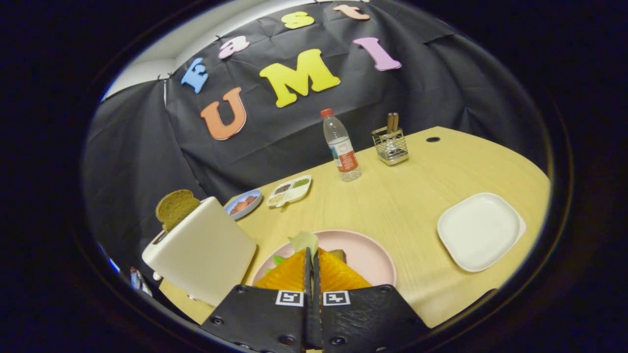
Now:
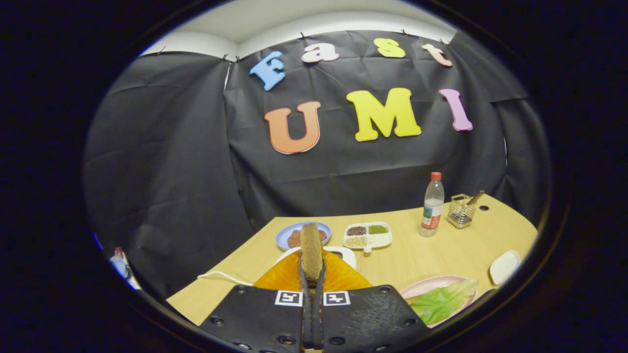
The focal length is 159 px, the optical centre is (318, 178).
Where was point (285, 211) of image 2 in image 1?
[241, 189]
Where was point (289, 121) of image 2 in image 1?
[219, 112]
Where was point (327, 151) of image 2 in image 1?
[256, 125]
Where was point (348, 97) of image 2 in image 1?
[261, 74]
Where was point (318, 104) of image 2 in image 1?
[238, 88]
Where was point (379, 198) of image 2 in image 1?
[316, 155]
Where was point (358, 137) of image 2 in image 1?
[279, 104]
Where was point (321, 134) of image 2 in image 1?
[247, 113]
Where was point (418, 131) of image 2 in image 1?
[336, 81]
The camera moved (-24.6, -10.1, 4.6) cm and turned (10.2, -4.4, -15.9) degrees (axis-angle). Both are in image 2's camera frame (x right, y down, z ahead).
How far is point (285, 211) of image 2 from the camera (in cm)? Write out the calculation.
Match in image 1: (241, 189)
Lens distortion: too large to triangulate
Estimated depth ≈ 88.3 cm
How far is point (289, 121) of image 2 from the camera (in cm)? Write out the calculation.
Match in image 1: (219, 112)
Lens distortion: too large to triangulate
Estimated depth ≈ 80.5 cm
